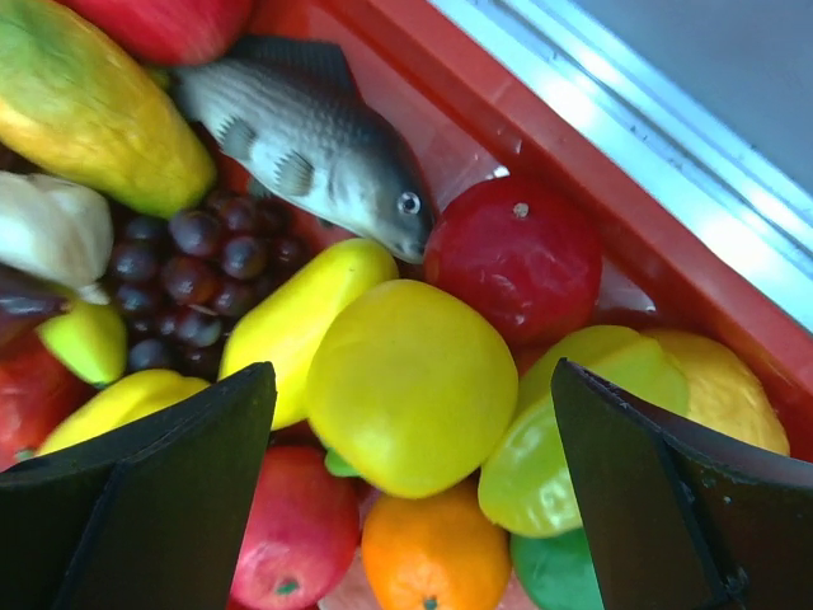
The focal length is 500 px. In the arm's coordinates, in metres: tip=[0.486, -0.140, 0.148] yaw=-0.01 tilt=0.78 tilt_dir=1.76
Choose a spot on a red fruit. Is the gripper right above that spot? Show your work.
Red fruit: pixel (513, 261)
Going straight down, the gripper lands at: (418, 365)
Error right in the image ≈ 0.029 m
Error up in the image ≈ 0.033 m
Image right, in the arm's axes = (cos(yaw), sin(yaw)) = (cos(-0.01), sin(-0.01)) = (1.000, -0.010)
Image up, in the arm's axes = (-sin(yaw), cos(yaw)) = (0.010, 1.000)
Move = error right × image right + error up × image up = 0.029 × (1.000, -0.010) + 0.033 × (0.010, 1.000) = (0.029, 0.033) m
Goal = tip + move = (0.486, -0.140) + (0.029, 0.033) = (0.515, -0.107) m
Distance to move = √(0.029² + 0.033²) = 0.044 m
Lined up (within 0.02 m)? 0.044 ≥ 0.02, so no
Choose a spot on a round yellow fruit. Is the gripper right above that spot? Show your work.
Round yellow fruit: pixel (394, 413)
Going straight down, the gripper lands at: (418, 365)
Error right in the image ≈ -0.007 m
Error up in the image ≈ -0.015 m
Image right, in the arm's axes = (cos(yaw), sin(yaw)) = (cos(-0.01), sin(-0.01)) = (1.000, -0.010)
Image up, in the arm's axes = (-sin(yaw), cos(yaw)) = (0.010, 1.000)
Move = error right × image right + error up × image up = -0.007 × (1.000, -0.010) + (-0.015) × (0.010, 1.000) = (-0.007, -0.015) m
Goal = tip + move = (0.486, -0.140) + (-0.007, -0.015) = (0.479, -0.155) m
Distance to move = √((-0.007)² + (-0.015)²) = 0.017 m
Lined up (within 0.02 m)? 0.017 < 0.02, so yes
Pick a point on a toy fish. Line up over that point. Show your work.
Toy fish: pixel (310, 145)
Going straight down, the gripper lands at: (418, 365)
Error right in the image ≈ -0.061 m
Error up in the image ≈ 0.083 m
Image right, in the arm's axes = (cos(yaw), sin(yaw)) = (cos(-0.01), sin(-0.01)) = (1.000, -0.010)
Image up, in the arm's axes = (-sin(yaw), cos(yaw)) = (0.010, 1.000)
Move = error right × image right + error up × image up = -0.061 × (1.000, -0.010) + 0.083 × (0.010, 1.000) = (-0.060, 0.084) m
Goal = tip + move = (0.486, -0.140) + (-0.060, 0.084) = (0.426, -0.056) m
Distance to move = √((-0.060)² + 0.084²) = 0.103 m
Lined up before moving (within 0.02 m)? 0.103 ≥ 0.02, so no
